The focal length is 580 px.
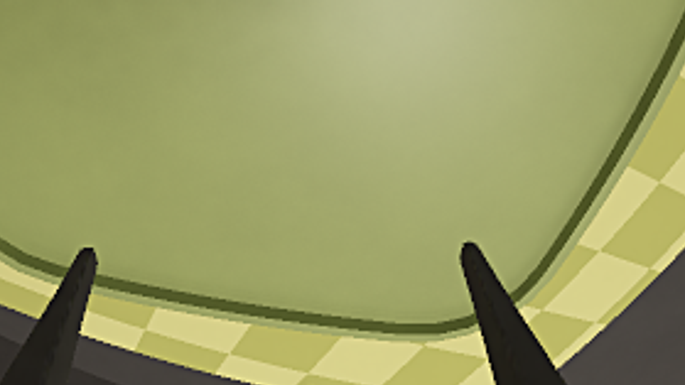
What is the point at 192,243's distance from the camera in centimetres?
24.4

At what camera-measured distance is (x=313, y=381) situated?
328mm

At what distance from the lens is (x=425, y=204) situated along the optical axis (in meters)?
0.241

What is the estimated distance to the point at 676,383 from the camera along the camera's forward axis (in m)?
0.406

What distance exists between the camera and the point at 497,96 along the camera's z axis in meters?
0.210

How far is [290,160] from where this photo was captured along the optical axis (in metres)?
0.220

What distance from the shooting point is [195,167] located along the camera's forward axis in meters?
0.218

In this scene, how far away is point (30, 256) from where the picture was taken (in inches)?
9.59
